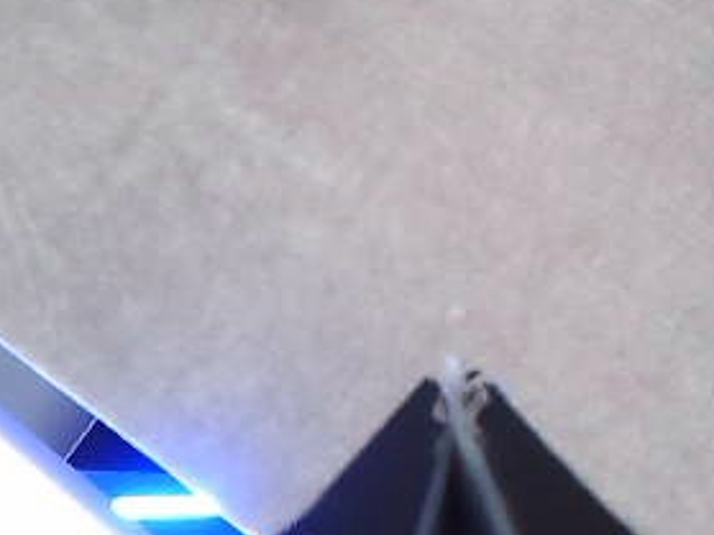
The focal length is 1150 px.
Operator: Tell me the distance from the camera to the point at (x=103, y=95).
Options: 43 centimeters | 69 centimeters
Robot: 43 centimeters
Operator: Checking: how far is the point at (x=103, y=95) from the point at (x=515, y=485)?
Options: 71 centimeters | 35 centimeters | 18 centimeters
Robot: 35 centimeters
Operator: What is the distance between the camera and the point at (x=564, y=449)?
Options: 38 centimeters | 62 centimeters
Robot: 38 centimeters
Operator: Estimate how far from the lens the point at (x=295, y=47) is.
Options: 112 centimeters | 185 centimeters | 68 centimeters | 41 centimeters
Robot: 41 centimeters
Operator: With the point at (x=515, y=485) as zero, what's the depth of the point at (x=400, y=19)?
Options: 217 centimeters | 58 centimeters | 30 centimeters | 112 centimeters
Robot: 30 centimeters
